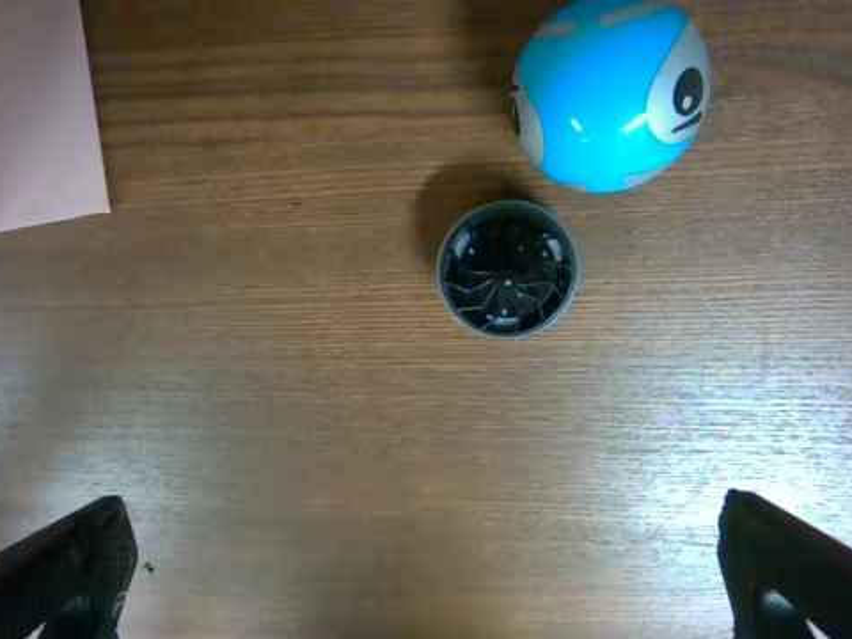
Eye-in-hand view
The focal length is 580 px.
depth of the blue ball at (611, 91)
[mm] 162 millimeters
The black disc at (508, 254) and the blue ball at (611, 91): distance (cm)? 6.6 centimeters
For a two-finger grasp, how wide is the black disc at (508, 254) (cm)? 5.1 centimeters
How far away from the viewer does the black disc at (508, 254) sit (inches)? 8.2 inches
